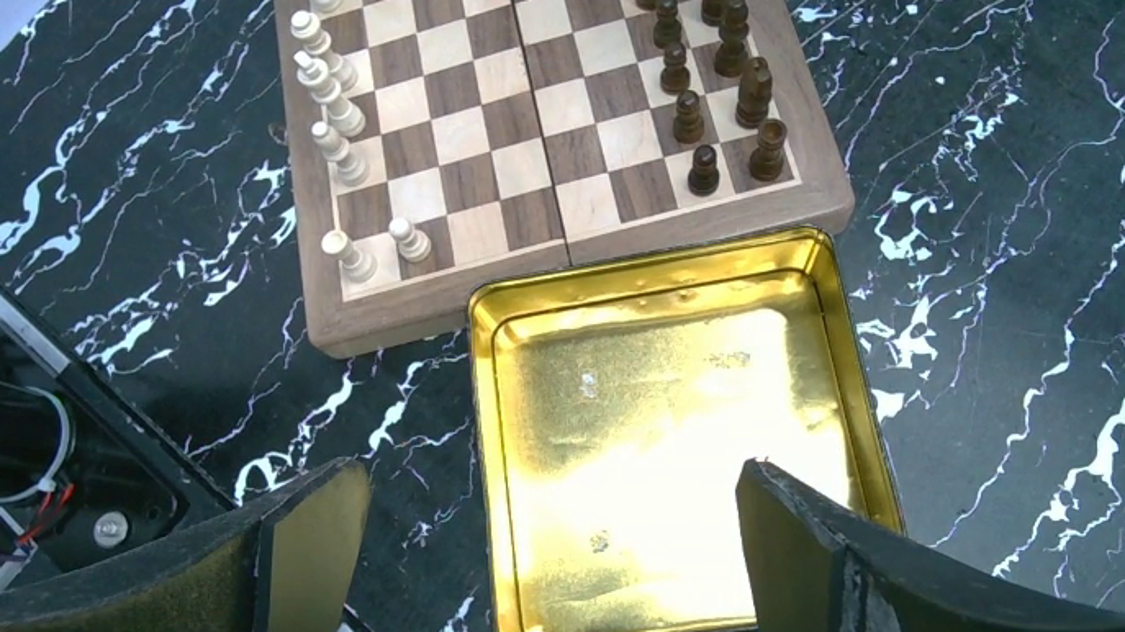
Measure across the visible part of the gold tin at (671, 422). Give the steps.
Physical size ~ 17.7 cm
Edges: (642, 257), (709, 631)
Size in the image = sqrt((709 - 642)**2 + (631 - 257)**2) = 380 px
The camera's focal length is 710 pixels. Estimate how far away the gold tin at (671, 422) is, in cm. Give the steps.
Depth = focal length * physical size / size in the image = 710 * 17.7 / 380 = 33.1 cm
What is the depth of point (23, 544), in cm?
38.7
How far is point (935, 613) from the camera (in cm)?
6.9
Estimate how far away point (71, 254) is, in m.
0.439
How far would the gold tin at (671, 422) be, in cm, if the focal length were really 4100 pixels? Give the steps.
Depth = focal length * physical size / size in the image = 4100 * 17.7 / 380 = 191.0 cm
